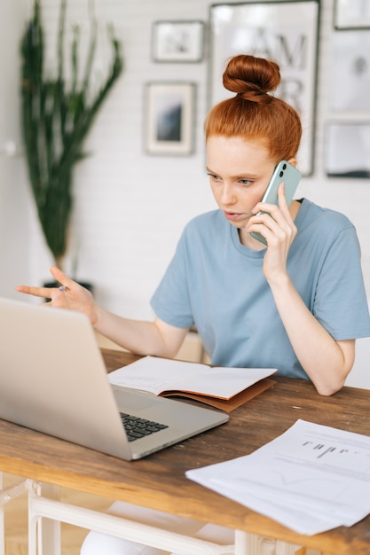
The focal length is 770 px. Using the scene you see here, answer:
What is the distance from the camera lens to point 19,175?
4961 millimetres

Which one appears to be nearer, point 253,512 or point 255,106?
point 253,512

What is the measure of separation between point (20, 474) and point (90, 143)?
3926 millimetres

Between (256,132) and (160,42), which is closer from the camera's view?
(256,132)

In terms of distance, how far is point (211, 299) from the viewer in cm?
187

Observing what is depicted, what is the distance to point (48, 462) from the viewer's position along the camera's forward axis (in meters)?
1.18

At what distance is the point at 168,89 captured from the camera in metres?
4.63

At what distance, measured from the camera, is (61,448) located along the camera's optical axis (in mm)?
1234

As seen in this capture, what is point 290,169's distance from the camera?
171cm

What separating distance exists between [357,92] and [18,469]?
3.48m

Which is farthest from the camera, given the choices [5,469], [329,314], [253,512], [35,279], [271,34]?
[35,279]

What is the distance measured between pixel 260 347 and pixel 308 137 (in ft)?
9.11

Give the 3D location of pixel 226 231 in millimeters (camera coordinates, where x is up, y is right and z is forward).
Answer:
(113, 103, 1906)

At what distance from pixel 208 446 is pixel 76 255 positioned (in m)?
3.92

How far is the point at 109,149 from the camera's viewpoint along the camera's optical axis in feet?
16.0

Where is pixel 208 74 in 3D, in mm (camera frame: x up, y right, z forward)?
(1191, 140, 4523)

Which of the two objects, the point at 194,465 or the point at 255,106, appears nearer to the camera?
the point at 194,465

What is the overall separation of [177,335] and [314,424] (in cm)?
67

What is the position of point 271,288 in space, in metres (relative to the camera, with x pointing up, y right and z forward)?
(-0.02, 0.18, 1.61)

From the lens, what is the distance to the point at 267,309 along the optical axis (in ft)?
5.89

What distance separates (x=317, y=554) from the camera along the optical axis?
2.39 metres

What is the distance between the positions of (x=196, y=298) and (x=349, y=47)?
2.72 meters

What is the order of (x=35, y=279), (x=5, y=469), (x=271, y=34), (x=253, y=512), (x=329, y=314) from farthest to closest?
1. (x=35, y=279)
2. (x=271, y=34)
3. (x=329, y=314)
4. (x=5, y=469)
5. (x=253, y=512)
